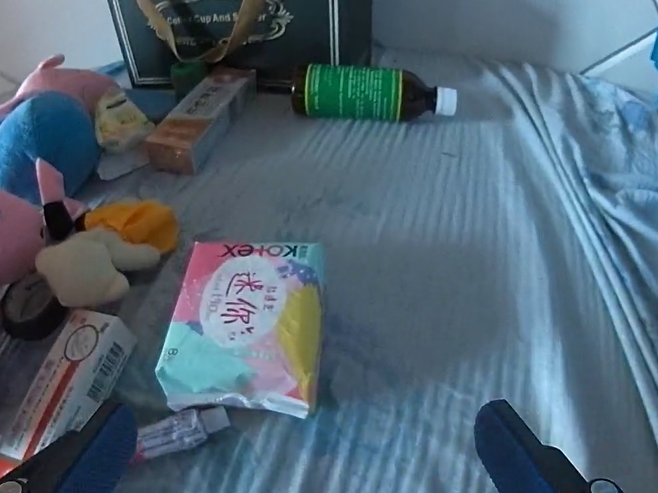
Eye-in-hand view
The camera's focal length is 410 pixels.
If the brown bottle at column 367, row 92 rolls and bumps the blue-dressed plush at column 48, row 140, does the blue-dressed plush at column 48, row 140 get pushed right or left as the camera sees it?
1) right
2) left

2)

If a depth map placed the pad pack at column 247, row 325 at the distance where the blue-dressed plush at column 48, row 140 really is, would the mapped distance for the pad pack at column 247, row 325 be too low or too high?
1) too high
2) too low

1)

Between the claim that the blue-dressed plush at column 48, row 140 is further left than the brown bottle at column 367, row 92 and the claim that the brown bottle at column 367, row 92 is further left than the blue-dressed plush at column 48, row 140, which is mistaken, the second claim or the first claim?
1) the first claim
2) the second claim

2)

Going by the picture, should the ointment box at column 68, row 381 be shifted left or right to make it less off-centre?
1) right
2) left

1)

